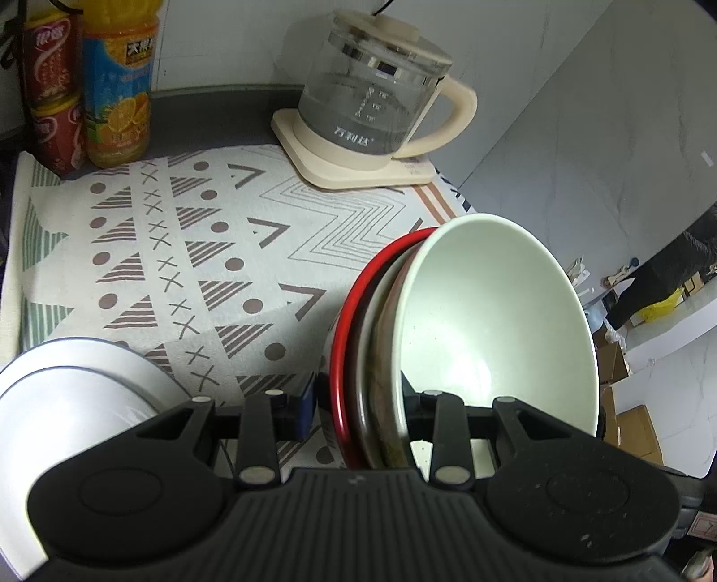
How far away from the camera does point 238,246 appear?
0.992ft

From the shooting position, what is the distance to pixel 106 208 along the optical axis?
0.853 ft

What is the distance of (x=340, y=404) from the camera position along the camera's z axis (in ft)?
0.364

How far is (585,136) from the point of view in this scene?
0.699m

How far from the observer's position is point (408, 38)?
28.6cm

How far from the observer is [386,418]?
100 millimetres

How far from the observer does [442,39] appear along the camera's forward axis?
45.6cm

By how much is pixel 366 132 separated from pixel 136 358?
1.043 ft

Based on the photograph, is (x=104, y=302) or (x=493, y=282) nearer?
(x=493, y=282)

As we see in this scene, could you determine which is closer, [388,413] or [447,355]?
[388,413]

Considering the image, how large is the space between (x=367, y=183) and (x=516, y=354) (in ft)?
0.957

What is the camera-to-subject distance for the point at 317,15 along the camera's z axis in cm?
32.8

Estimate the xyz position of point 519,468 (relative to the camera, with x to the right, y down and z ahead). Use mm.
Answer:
(35, 36, 58)

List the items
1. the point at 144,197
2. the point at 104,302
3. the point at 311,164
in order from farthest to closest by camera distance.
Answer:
1. the point at 311,164
2. the point at 144,197
3. the point at 104,302

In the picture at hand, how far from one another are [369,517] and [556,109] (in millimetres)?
1086

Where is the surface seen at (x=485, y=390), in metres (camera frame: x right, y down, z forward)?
(0.083, 0.058, 0.196)

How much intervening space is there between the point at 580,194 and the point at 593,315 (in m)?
0.373

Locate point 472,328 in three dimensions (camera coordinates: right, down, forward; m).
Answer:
(0.073, 0.019, 0.199)

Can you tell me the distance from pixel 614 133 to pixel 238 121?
93.4cm

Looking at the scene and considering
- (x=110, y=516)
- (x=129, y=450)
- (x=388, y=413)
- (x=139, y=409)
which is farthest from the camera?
(x=139, y=409)

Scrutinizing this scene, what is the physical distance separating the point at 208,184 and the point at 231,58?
19.0cm

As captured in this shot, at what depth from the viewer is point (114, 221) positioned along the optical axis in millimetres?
258

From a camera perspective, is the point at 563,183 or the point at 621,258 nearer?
the point at 621,258
